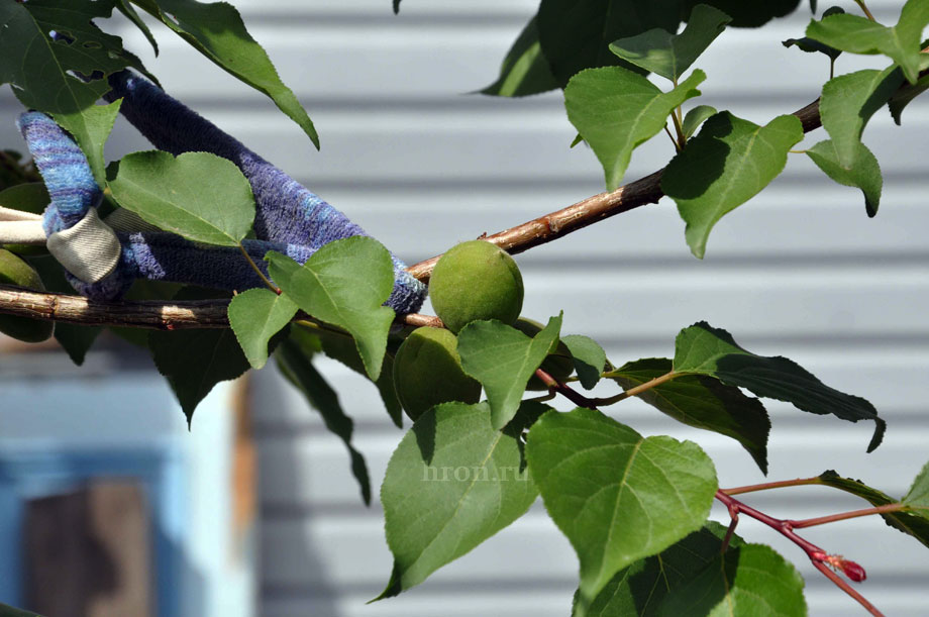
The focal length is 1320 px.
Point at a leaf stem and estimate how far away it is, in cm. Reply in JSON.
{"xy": [845, 515], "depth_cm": 50.2}
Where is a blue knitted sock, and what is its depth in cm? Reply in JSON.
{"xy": [177, 250], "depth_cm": 55.3}
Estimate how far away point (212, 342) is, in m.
0.63
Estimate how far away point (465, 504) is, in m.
0.47
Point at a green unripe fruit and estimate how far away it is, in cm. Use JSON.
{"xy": [431, 372], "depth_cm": 51.0}
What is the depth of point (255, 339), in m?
0.48
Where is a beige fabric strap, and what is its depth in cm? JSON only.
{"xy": [86, 248], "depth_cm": 53.2}
